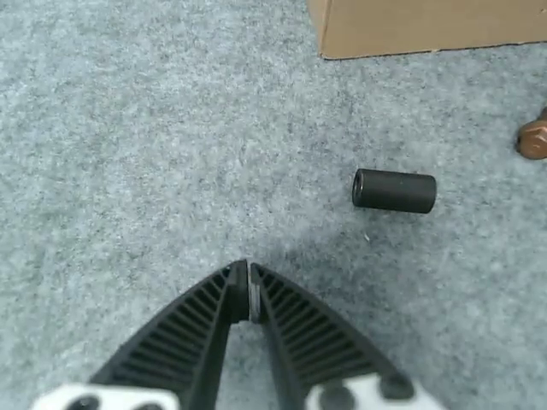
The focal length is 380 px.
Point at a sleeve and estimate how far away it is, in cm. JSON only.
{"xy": [393, 190], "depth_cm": 17.2}
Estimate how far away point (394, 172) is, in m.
0.177
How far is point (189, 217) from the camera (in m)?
0.183
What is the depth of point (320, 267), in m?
0.174
